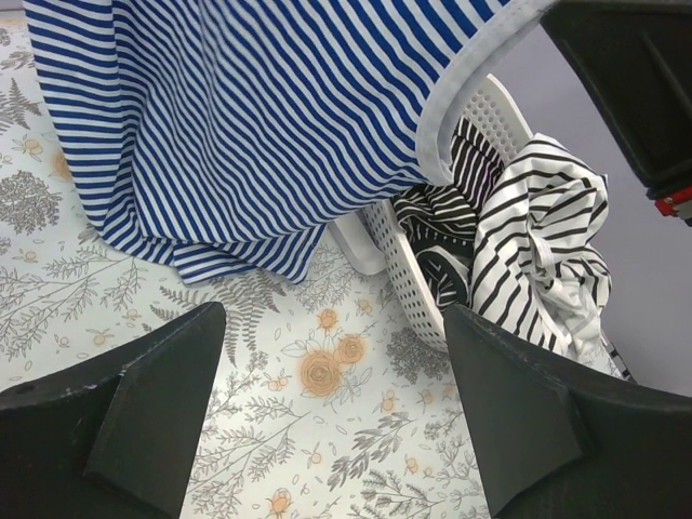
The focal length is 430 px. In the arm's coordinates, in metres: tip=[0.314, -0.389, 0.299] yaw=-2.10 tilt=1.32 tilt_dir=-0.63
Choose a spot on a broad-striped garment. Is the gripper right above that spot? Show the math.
Broad-striped garment: at (296, 92)
Spot straight below the gripper: (225, 398)
Error right in the image ≈ -0.007 m, ignoring height (the point only appears right of the landing spot because of the viewpoint)
Error up in the image ≈ 0.152 m
Image right, in the arm's axes = (cos(yaw), sin(yaw)) = (cos(-2.10), sin(-2.10)) = (-0.505, -0.863)
Image up, in the arm's axes = (-sin(yaw), cos(yaw)) = (0.863, -0.505)
Move = error right * image right + error up * image up = -0.007 * (-0.505, -0.863) + 0.152 * (0.863, -0.505) = (0.135, -0.071) m
Goal = tip + move = (0.314, -0.389) + (0.135, -0.071) = (0.449, -0.460) m
Distance to move = sqrt(0.135^2 + (-0.071)^2) = 0.153 m
Lined up (within 0.02 m)? 0.153 >= 0.02, so no
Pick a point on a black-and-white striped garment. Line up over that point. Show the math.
Black-and-white striped garment: at (542, 281)
Spot straight below the gripper: (225, 398)
Error right in the image ≈ 0.296 m
Error up in the image ≈ 0.121 m
Image right, in the arm's axes = (cos(yaw), sin(yaw)) = (cos(-2.10), sin(-2.10)) = (-0.505, -0.863)
Image up, in the arm's axes = (-sin(yaw), cos(yaw)) = (0.863, -0.505)
Move = error right * image right + error up * image up = 0.296 * (-0.505, -0.863) + 0.121 * (0.863, -0.505) = (-0.045, -0.317) m
Goal = tip + move = (0.314, -0.389) + (-0.045, -0.317) = (0.269, -0.706) m
Distance to move = sqrt((-0.045)^2 + (-0.317)^2) = 0.320 m
Lined up before moving (within 0.02 m)? 0.320 >= 0.02, so no
